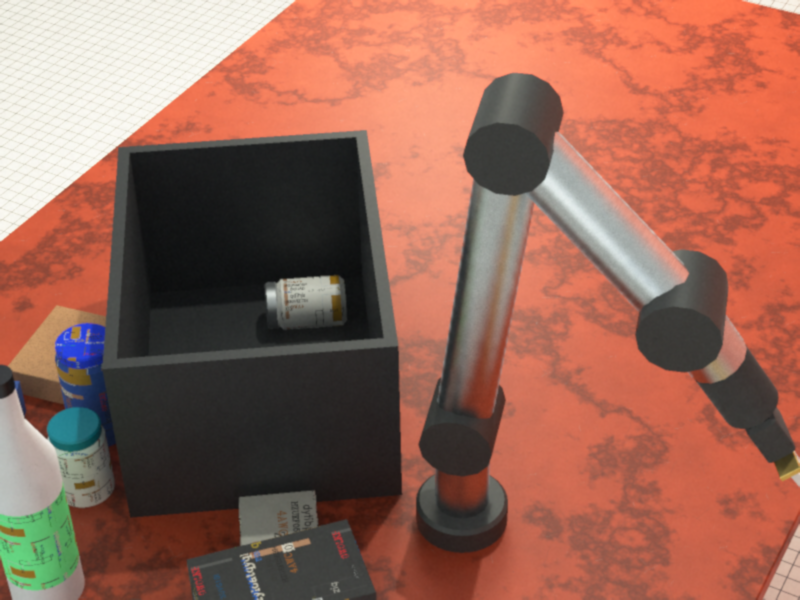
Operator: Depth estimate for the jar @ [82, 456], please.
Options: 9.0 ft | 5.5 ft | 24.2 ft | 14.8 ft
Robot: 5.5 ft
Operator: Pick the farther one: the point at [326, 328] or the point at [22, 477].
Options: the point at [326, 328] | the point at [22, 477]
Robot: the point at [326, 328]
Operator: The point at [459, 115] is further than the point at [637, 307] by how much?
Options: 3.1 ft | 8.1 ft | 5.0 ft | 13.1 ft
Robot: 3.1 ft
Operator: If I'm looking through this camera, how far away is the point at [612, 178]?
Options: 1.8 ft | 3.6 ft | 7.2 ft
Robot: 7.2 ft
